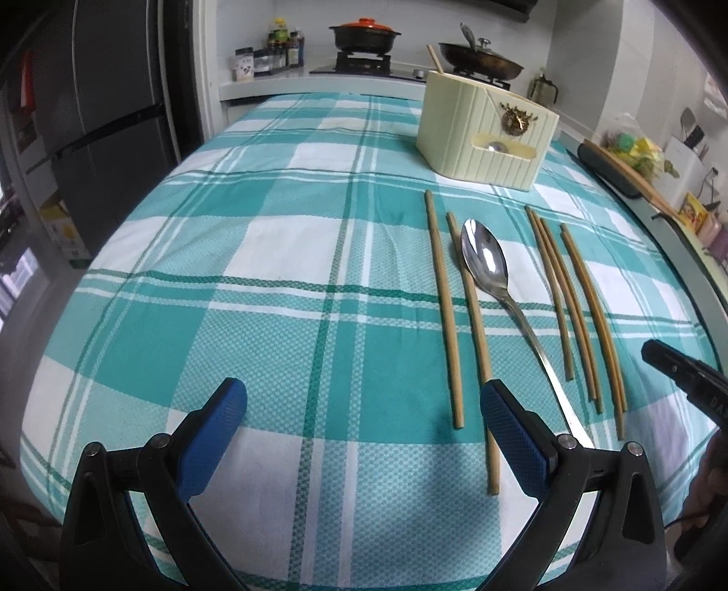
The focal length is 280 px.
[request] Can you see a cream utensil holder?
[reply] yes
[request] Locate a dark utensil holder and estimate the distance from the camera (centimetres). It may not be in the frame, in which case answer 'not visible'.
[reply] not visible
